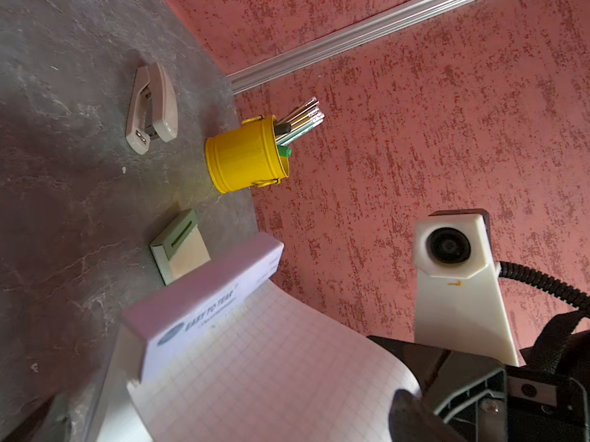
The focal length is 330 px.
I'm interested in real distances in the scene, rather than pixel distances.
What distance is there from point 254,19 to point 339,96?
0.831 feet

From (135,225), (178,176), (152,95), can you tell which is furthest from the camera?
(178,176)

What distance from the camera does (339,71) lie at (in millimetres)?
798

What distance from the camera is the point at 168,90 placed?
0.34 m

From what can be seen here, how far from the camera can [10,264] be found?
0.17 m

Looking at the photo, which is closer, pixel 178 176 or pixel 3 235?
pixel 3 235

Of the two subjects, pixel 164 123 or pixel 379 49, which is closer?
pixel 164 123

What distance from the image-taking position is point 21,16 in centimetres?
21.4

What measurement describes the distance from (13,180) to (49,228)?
0.04 m

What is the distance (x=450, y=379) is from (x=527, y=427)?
50 millimetres

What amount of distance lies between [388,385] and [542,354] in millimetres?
167

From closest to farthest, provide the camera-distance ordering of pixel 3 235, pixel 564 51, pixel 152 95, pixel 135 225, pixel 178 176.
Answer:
1. pixel 3 235
2. pixel 135 225
3. pixel 152 95
4. pixel 178 176
5. pixel 564 51

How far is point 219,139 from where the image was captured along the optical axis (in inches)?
20.83

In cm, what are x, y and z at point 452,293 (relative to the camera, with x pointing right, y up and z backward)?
(8.7, -3.9, -21.4)

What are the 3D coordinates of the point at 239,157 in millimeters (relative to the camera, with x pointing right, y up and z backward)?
(-90, 92, -515)

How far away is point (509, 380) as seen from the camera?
0.661 feet

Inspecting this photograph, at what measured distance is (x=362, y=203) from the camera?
30.58 inches

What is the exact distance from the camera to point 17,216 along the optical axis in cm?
18.3

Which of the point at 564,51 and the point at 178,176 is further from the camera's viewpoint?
the point at 564,51

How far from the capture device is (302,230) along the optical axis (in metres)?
0.79

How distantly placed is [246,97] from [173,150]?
46.4cm

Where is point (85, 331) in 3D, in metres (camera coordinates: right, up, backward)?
(-0.153, -0.076, -0.220)

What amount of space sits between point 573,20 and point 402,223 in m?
0.46
